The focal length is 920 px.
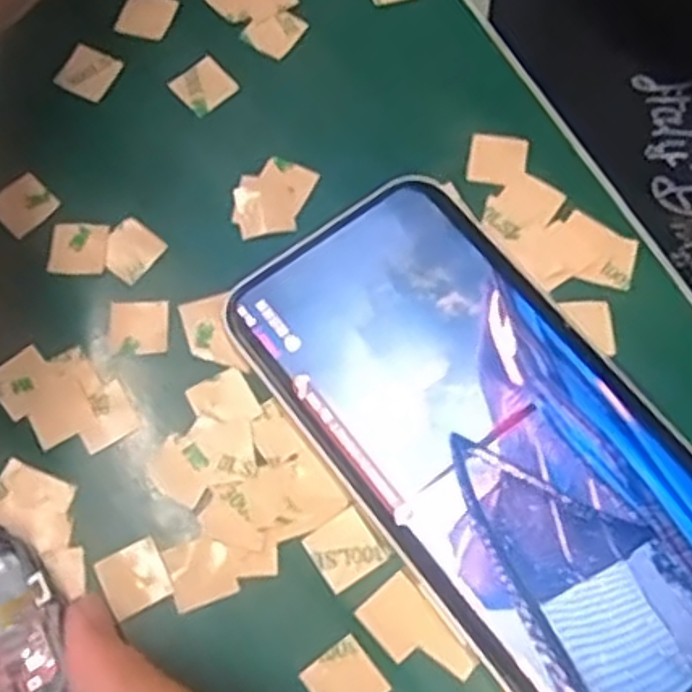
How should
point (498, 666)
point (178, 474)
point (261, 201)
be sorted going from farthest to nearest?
point (261, 201) > point (178, 474) > point (498, 666)

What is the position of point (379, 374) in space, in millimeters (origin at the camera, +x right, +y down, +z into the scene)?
(8, 7, 227)

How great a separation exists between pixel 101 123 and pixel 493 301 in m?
0.122

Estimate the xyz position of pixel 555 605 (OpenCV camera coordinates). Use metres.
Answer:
(0.046, 0.058, 0.206)

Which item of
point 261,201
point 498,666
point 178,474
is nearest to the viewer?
point 498,666

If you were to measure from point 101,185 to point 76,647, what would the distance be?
126mm

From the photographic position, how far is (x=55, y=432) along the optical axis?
0.226 meters

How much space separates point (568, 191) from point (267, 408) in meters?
0.102

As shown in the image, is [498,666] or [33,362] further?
[33,362]

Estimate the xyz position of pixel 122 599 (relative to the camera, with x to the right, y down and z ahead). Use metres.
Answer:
(-0.052, 0.059, 0.211)

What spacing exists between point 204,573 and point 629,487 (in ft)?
0.331

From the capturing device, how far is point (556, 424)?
222 millimetres

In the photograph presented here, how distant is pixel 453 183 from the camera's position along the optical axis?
0.256 metres

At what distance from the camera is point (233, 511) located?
0.218 m

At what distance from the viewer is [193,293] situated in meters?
0.241

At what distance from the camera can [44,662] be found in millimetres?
193

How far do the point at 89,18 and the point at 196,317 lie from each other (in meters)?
0.103

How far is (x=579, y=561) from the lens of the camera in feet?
0.690

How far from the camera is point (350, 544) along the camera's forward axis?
0.714 ft

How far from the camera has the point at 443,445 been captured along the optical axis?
22.0 cm

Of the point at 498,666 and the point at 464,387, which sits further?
the point at 464,387

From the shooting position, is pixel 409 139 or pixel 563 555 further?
pixel 409 139

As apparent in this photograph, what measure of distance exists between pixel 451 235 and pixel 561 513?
0.077 meters
